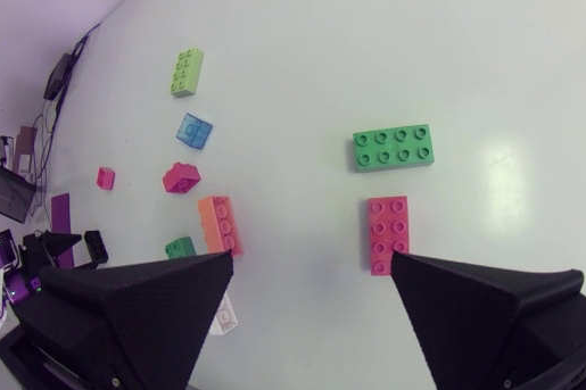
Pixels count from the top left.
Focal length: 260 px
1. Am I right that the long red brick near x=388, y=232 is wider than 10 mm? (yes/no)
yes
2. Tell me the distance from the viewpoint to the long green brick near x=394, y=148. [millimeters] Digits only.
197
